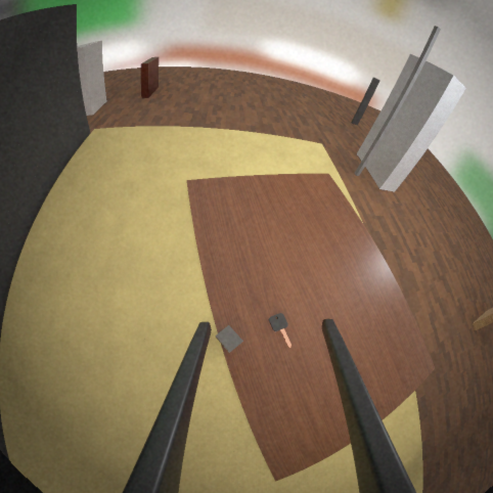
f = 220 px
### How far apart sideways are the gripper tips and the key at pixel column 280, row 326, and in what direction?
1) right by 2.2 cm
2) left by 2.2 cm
1) right by 2.2 cm

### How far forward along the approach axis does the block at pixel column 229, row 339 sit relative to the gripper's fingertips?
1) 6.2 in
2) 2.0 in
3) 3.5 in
3) 3.5 in

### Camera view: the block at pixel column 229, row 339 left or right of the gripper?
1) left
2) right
1) left

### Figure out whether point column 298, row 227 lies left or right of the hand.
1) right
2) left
1) right

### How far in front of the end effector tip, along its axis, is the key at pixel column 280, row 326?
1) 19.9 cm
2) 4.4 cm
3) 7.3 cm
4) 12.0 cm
4) 12.0 cm

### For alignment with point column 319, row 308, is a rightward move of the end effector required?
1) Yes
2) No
1) Yes

